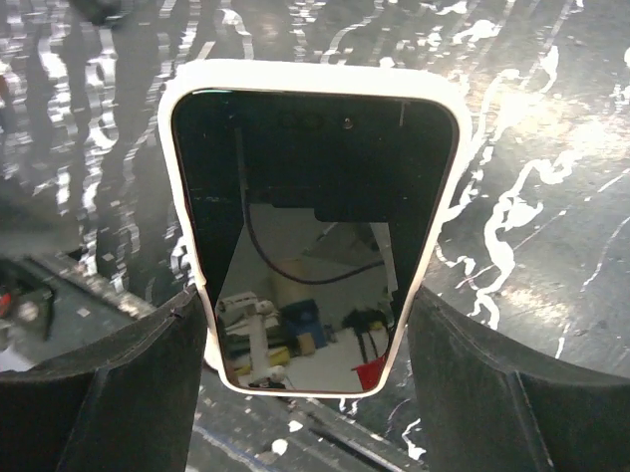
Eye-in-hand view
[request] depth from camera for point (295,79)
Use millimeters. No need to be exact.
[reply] 85
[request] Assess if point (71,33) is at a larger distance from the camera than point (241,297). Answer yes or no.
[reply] Yes.
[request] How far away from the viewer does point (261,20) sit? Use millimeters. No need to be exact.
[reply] 266
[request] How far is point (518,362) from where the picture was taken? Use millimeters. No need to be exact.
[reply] 76
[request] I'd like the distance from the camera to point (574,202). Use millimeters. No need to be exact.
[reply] 225
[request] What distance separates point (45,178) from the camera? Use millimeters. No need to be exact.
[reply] 372
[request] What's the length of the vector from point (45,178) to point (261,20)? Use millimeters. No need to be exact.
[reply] 263
